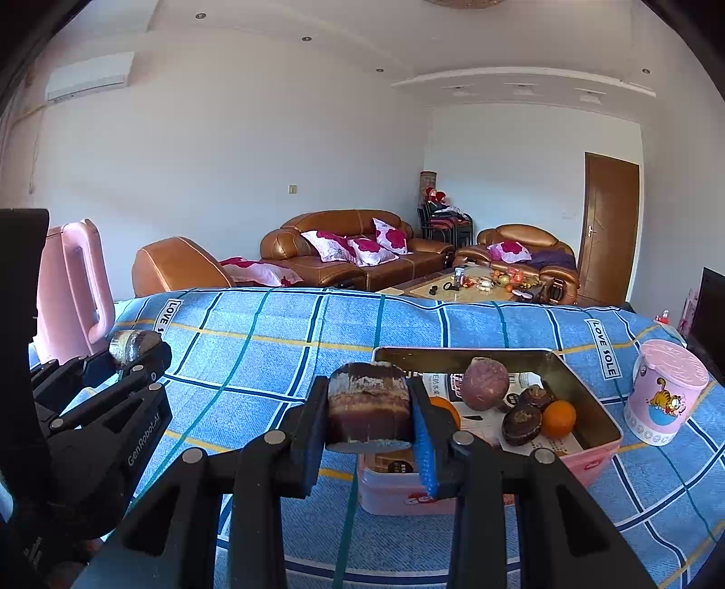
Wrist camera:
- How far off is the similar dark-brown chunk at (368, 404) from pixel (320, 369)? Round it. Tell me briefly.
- Pixel (320, 369) and the similar dark-brown chunk at (368, 404) are 22 cm apart.
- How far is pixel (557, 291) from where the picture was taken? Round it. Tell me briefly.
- From the lens, pixel (557, 291) is about 250 cm away.
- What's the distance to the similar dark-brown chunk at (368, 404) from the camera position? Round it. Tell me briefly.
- The distance from the camera to the similar dark-brown chunk at (368, 404) is 9 cm.
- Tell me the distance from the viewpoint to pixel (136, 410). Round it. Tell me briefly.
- Pixel (136, 410) lies at roughly 8 cm from the camera.
